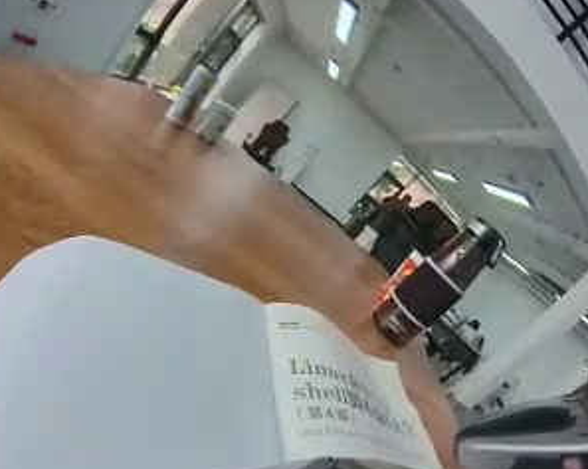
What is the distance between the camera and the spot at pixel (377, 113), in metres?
About 5.642 m.

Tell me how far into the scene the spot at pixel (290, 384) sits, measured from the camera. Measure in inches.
About 6.7 in.

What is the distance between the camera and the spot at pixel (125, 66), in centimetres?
About 376.5 cm.

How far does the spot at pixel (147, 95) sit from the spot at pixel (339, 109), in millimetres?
About 5589 mm.

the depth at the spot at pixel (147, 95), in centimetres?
About 79.3 cm.

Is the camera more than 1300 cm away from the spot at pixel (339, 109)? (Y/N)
N.

